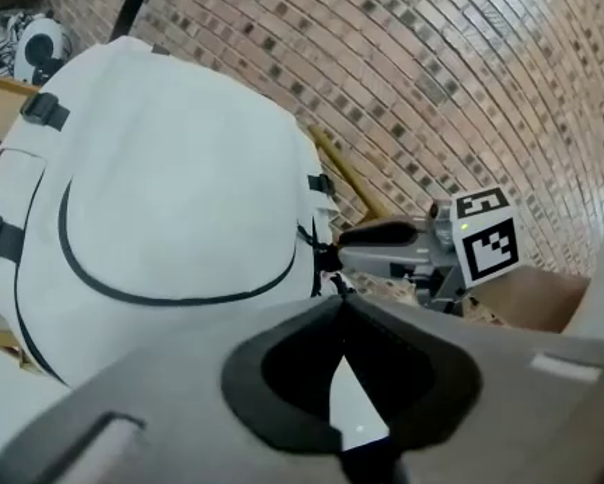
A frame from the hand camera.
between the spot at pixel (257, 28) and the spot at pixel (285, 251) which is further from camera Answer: The spot at pixel (257, 28) is the more distant one.
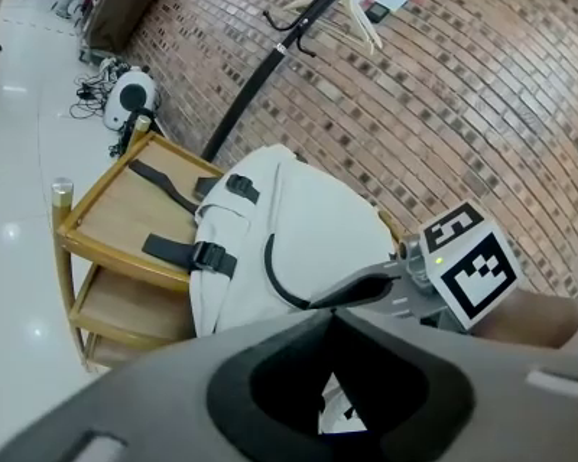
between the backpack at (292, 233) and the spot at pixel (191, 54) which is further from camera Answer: The spot at pixel (191, 54) is the more distant one.
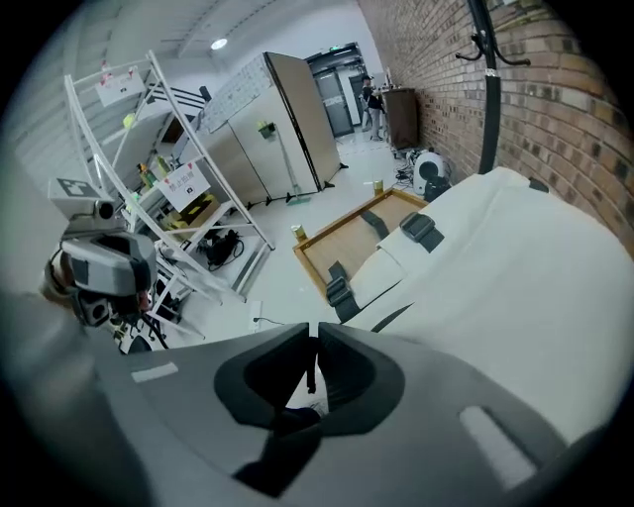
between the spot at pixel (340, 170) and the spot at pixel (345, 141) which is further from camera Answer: The spot at pixel (345, 141) is the more distant one.
